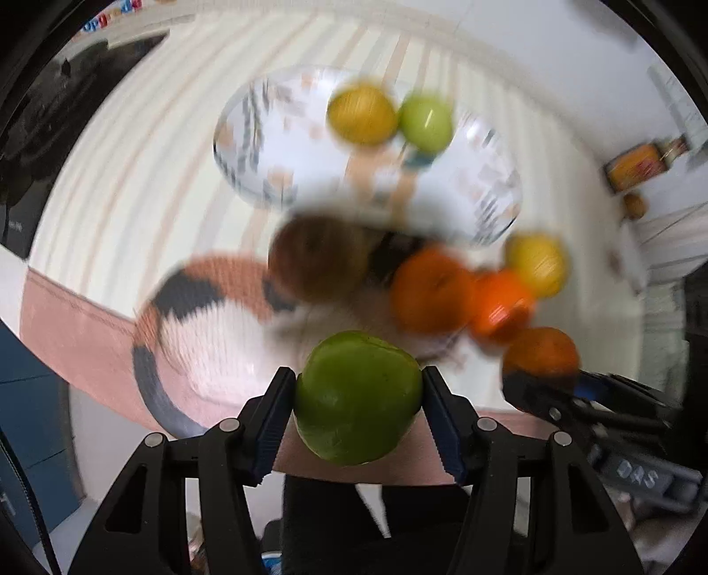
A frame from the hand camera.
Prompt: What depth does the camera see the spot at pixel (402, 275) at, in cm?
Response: It's about 17.9 centimetres away.

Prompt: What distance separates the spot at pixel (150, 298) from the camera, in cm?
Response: 17.2 centimetres from the camera.

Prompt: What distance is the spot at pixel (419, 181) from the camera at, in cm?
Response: It's roughly 22.0 centimetres from the lens.

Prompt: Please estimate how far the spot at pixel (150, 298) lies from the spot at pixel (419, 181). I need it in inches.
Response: Looks like 9.8 inches.

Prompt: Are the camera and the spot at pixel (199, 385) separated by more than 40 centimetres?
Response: no

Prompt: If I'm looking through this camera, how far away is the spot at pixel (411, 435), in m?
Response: Depth: 0.206 metres.

